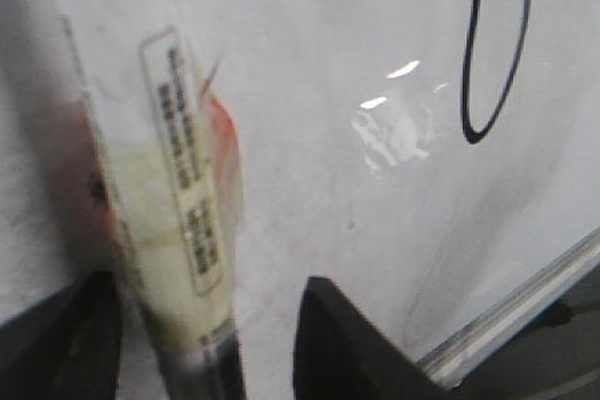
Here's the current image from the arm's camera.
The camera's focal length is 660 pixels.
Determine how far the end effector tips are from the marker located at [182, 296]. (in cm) 3.0 centimetres
